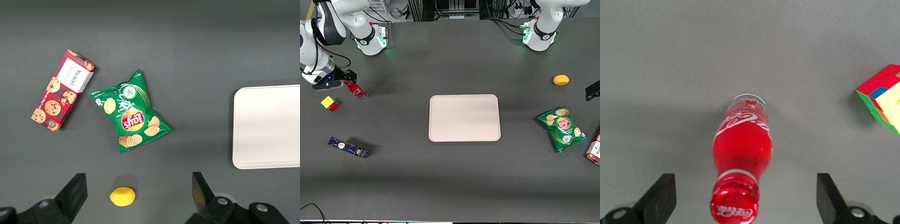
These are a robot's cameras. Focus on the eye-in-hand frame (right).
Query: From the tips of the fingers, how far is it to the coke bottle located at (x=742, y=146)?
[A] 1.5 centimetres
[B] 2.8 centimetres
Result: B
Query: Is the puzzle cube located at (x=899, y=99) further left than the gripper is?
[A] No
[B] Yes
Result: A
Query: how far forward along the gripper's pointing direction is the puzzle cube located at (x=899, y=99) relative to the finger tips
[A] 11.5 centimetres
[B] 5.5 centimetres
Result: A
Query: What's the image-vertical offset of the puzzle cube located at (x=899, y=99) from the gripper's line in the wrist camera?
[A] 3.4 centimetres up
[B] 3.4 centimetres down
Result: A
